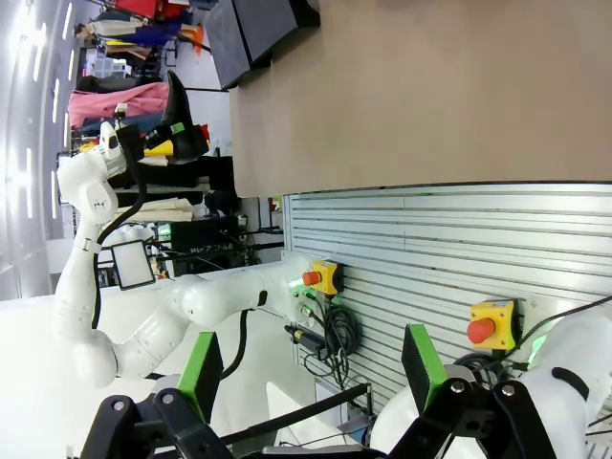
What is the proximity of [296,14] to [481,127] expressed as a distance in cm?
45.7

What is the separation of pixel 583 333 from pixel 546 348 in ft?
0.207

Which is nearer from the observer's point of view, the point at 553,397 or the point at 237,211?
the point at 553,397

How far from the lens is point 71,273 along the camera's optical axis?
689 mm

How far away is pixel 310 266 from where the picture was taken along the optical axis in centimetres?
103.9

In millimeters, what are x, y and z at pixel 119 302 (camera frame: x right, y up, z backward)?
(-618, -222, -1028)

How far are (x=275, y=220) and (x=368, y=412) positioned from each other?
2.116 m

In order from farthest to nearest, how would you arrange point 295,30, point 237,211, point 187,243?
point 237,211
point 187,243
point 295,30

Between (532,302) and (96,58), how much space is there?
5.486 meters

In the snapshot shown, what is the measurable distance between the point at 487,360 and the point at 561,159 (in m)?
0.398

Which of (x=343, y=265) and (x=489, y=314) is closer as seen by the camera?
(x=489, y=314)

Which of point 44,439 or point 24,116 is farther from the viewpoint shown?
point 24,116

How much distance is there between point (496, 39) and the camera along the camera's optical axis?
0.365m

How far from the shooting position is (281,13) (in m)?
0.651

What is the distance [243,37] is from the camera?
0.796m

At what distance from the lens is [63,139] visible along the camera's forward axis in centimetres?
409.9

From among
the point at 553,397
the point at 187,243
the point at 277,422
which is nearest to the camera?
the point at 553,397

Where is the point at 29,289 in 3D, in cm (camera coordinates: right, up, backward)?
(-341.0, -66.3, -329.6)

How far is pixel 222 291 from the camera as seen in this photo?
0.855 metres

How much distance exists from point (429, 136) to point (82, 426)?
1.352m

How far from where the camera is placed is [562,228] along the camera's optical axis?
0.443 meters

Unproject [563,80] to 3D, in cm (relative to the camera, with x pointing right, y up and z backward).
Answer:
(30.6, 18.4, -30.3)

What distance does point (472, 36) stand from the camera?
0.394 m
